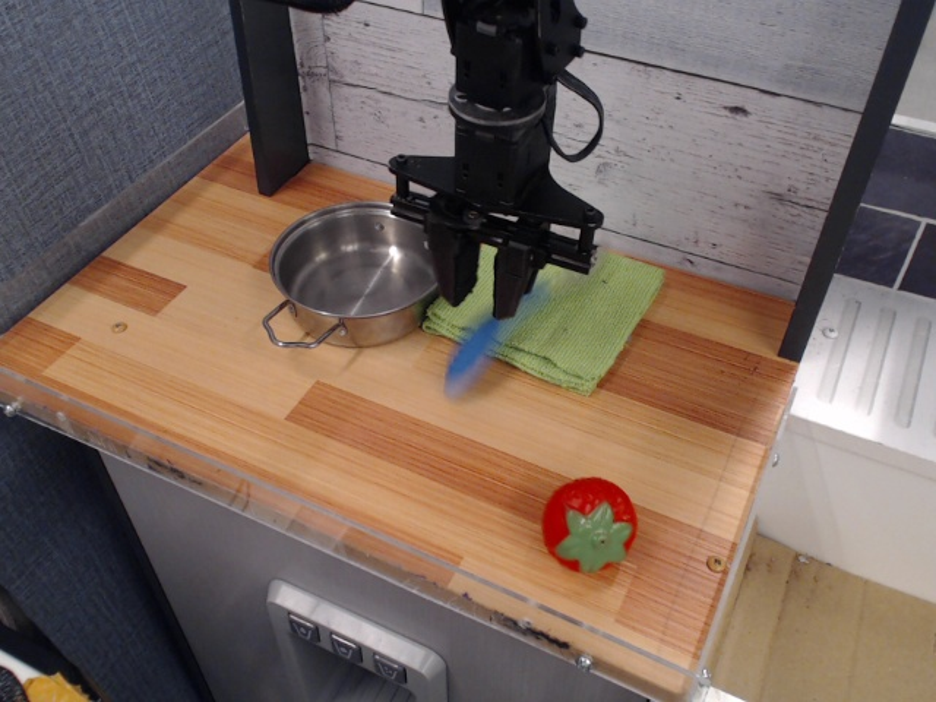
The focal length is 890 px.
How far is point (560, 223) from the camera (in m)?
0.381
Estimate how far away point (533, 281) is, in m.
0.433
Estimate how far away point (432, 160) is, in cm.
40.9
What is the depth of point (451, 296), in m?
0.432
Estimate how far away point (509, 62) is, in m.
0.337
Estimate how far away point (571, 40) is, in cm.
35.1
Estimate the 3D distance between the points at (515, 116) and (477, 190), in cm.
4.3
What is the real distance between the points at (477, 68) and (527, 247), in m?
0.082
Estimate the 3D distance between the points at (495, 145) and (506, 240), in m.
0.048
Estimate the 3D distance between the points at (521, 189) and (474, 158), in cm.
2.6
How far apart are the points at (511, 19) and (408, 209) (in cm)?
11.0
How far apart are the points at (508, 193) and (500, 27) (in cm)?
7.1
